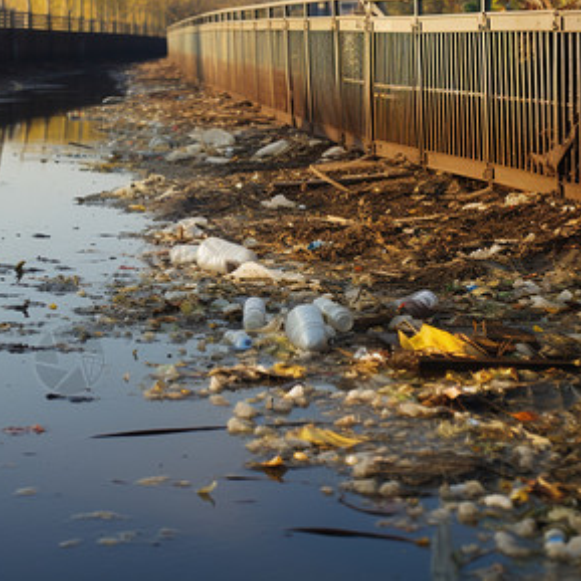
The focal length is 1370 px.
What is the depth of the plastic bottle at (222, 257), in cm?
863.3
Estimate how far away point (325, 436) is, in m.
4.992
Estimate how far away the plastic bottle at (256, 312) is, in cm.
687.5
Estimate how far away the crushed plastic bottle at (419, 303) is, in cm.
689.1
